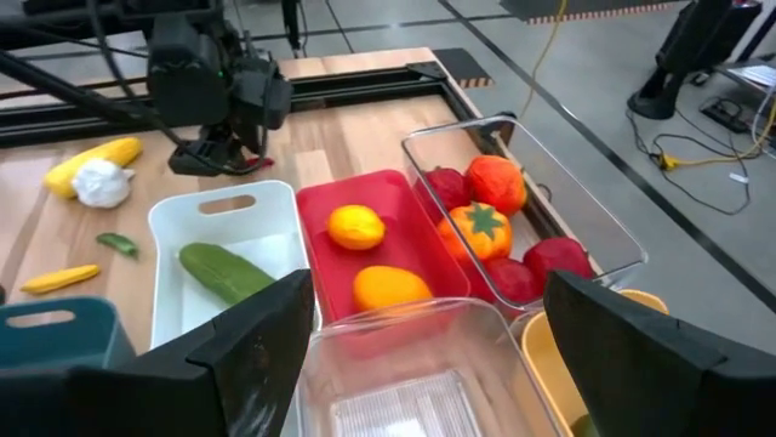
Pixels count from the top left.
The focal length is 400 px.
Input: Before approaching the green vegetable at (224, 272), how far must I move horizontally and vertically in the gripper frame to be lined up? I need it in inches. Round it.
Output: 7 in left / 5 in down
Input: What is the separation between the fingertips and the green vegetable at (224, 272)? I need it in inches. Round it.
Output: 13 in
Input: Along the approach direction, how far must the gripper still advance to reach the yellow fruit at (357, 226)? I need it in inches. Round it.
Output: 12 in
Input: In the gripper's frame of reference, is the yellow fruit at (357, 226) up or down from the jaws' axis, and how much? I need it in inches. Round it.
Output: 4 in down
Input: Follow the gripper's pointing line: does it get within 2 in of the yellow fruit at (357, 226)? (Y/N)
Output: N
